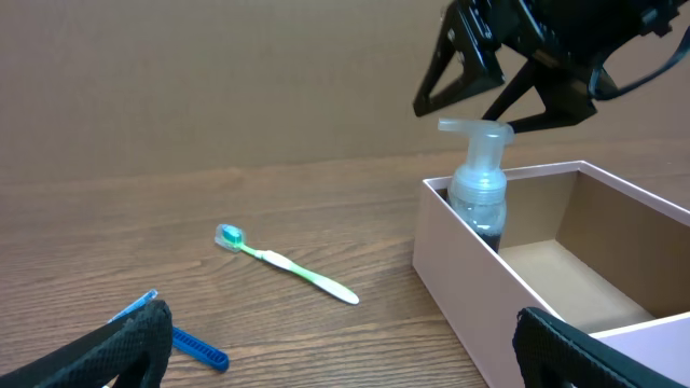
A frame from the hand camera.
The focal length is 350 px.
### To blur out the blue comb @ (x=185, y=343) for privacy, which half of the image can stay sharp, left or right?
right

### Would pulling the blue comb to the left bring it closer to the centre of the photo?
no

